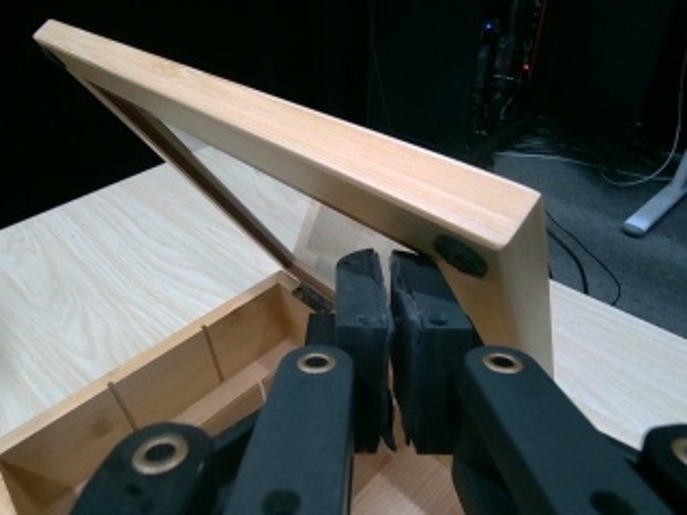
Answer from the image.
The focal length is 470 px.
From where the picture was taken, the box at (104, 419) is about twelve inches away.
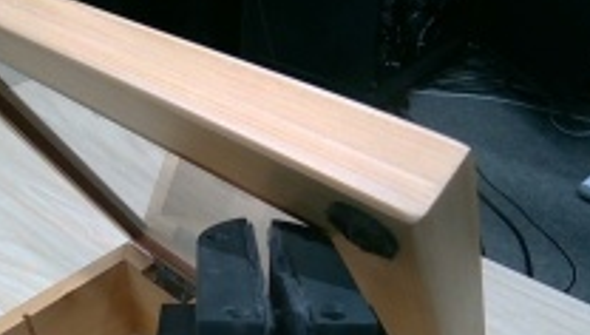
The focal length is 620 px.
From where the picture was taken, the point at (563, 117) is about eighty-two inches away.
